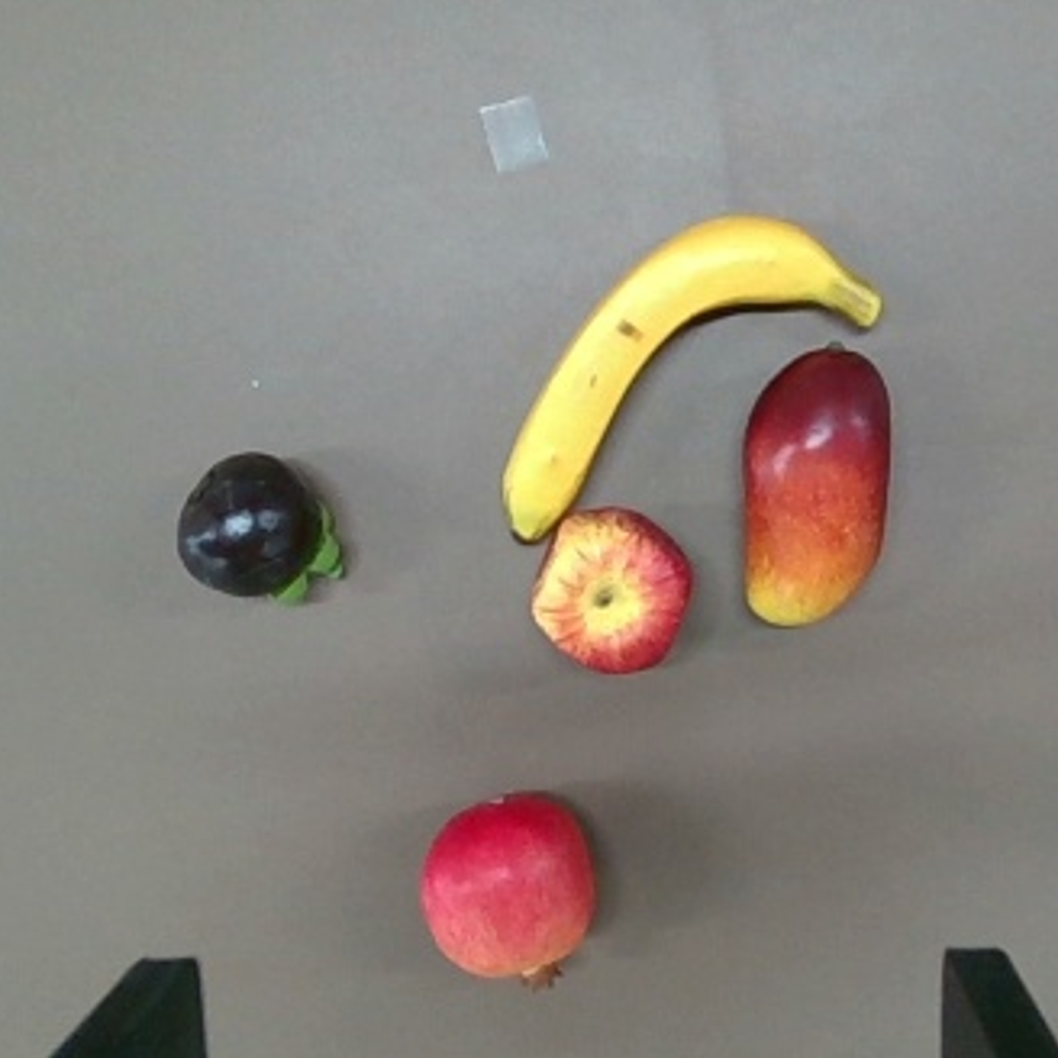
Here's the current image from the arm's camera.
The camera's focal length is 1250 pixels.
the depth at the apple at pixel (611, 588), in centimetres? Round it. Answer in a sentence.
The apple at pixel (611, 588) has a depth from the camera of 53 cm.
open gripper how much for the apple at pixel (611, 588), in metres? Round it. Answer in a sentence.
A gripper closing on the apple at pixel (611, 588) needs an opening of about 0.06 m.
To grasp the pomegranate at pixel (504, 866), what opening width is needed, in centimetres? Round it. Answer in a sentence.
To grasp the pomegranate at pixel (504, 866), the gripper must open about 8 cm.
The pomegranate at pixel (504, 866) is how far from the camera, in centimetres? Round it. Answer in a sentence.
The range from the camera to the pomegranate at pixel (504, 866) is 54 cm.
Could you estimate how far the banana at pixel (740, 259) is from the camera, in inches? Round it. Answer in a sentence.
Along the camera's viewing axis, the banana at pixel (740, 259) is 21 in out.
